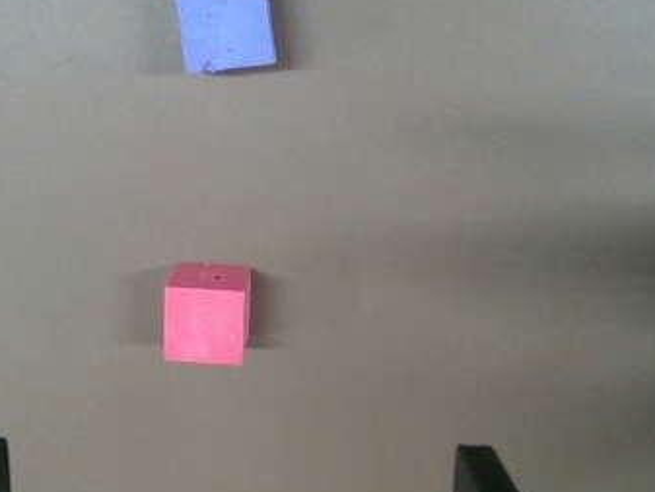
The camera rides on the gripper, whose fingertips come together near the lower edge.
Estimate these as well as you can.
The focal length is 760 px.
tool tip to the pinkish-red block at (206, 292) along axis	0.387 m
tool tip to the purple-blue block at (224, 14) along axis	0.362 m
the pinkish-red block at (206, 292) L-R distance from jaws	Left by 0.044 m
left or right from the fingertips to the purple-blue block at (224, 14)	Left
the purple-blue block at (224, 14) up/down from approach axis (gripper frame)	Up by 0.159 m
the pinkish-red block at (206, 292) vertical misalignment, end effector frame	Down by 0.038 m
